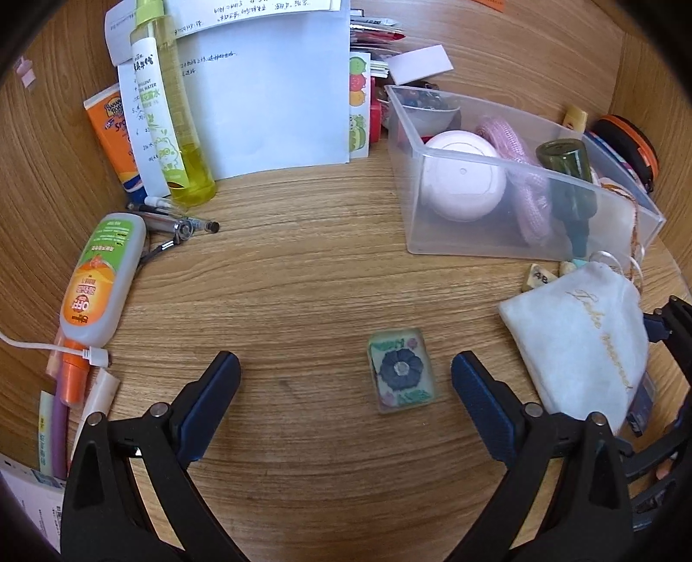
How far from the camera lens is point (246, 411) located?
0.349 ft

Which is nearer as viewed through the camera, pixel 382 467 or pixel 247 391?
pixel 382 467

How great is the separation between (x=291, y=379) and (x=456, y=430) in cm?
8.1

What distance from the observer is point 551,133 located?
20.2 centimetres

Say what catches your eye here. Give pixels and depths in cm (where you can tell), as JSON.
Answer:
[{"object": "tall yellow-green spray bottle", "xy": [173, 113], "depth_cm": 13.9}, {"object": "small glossy tile", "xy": [400, 376], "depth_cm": 10.6}, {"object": "white cable", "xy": [48, 348]}, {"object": "wooden desk", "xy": [303, 268], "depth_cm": 15.9}, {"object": "orange tube", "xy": [115, 138]}]

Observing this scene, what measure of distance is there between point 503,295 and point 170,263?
0.748 ft

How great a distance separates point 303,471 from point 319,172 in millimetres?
227

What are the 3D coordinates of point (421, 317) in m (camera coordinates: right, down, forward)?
(0.040, 0.021, 0.138)

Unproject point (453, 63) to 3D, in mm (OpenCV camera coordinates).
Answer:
(146, -293, 249)

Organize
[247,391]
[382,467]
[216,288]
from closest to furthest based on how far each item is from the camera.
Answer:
[382,467] → [247,391] → [216,288]

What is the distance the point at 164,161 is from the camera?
16.5 cm

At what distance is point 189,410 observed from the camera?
66 millimetres

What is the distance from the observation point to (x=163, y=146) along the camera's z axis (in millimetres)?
154

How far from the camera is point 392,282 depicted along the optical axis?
6.00 inches

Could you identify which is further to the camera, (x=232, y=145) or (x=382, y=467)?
(x=232, y=145)

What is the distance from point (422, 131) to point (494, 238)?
0.156 metres

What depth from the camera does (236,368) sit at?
0.106 meters

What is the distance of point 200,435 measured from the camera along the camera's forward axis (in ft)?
0.218
